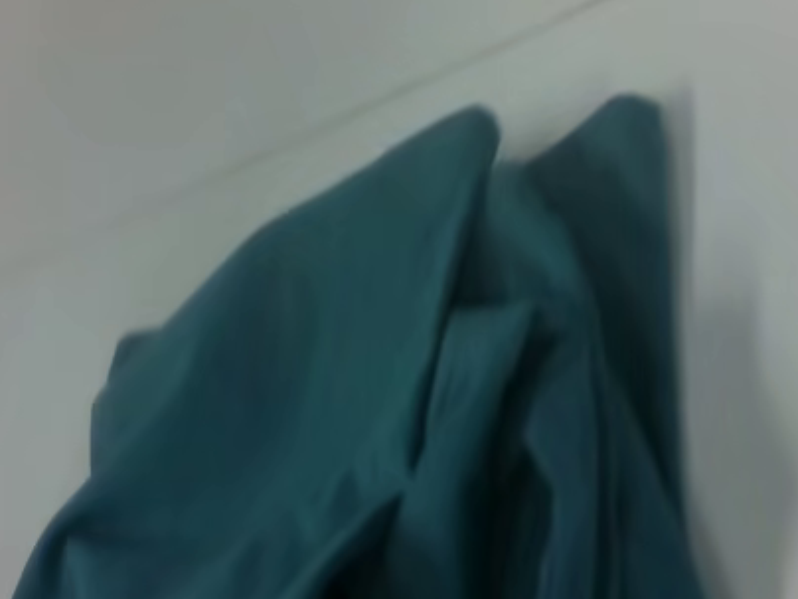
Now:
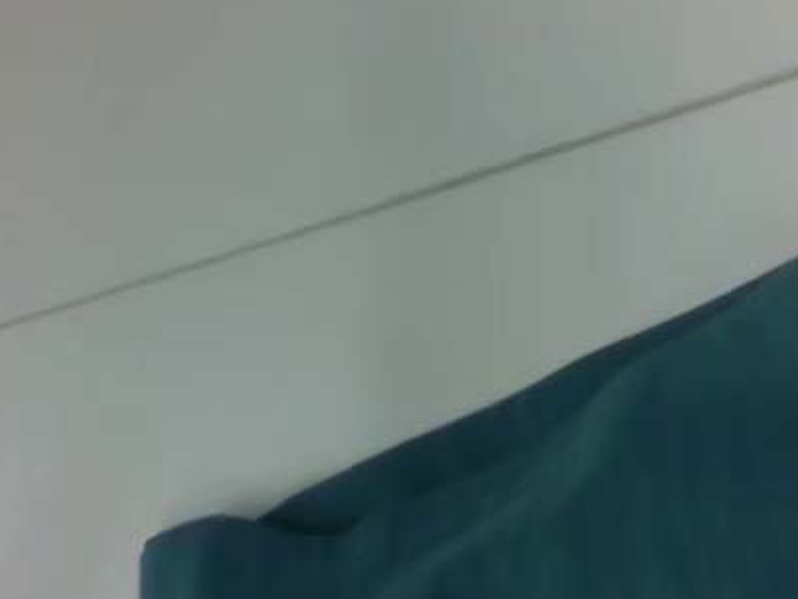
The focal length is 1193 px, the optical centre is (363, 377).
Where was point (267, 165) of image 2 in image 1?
[233, 112]
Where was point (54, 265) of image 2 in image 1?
[92, 201]
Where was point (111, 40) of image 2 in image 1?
[151, 27]
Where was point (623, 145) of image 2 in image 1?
[447, 78]
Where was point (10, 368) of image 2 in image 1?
[54, 279]
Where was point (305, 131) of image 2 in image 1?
[259, 85]
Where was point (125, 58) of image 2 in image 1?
[157, 40]
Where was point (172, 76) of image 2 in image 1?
[185, 51]
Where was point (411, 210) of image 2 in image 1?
[314, 138]
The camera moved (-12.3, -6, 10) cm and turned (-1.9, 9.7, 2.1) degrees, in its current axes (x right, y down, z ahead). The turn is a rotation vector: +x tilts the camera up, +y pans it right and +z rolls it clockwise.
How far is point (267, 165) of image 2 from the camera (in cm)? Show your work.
Match in image 1: (233, 112)
Lens distortion: small
Without the rotation = (233, 112) rotated by (1.9, -9.7, -2.1) degrees = (10, 69)
Parallax in x = 10 - 267 = -257 px
Pixels from centre = 10 - 363 = -353 px
Depth = (focal length * move right - pixels from centre * move ahead) / parallax = (1193 * (-12.3) - (-353) * 10) / (-257) = (-14673.9 - (-3530)) / (-257) = -11143.9 / (-257) = 43.4 cm
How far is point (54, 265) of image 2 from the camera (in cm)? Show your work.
Match in image 1: (92, 201)
Lens distortion: small
Without the rotation = (92, 201) rotated by (1.9, -9.7, -2.1) degrees = (-141, 164)
Parallax in x = -141 - 54 = -195 px
Pixels from centre = -141 - 363 = -504 px
Depth = (focal length * move right - pixels from centre * move ahead) / parallax = (1193 * (-12.3) - (-504) * 10) / (-195) = (-14673.9 - (-5040)) / (-195) = -9633.9 / (-195) = 49.4 cm
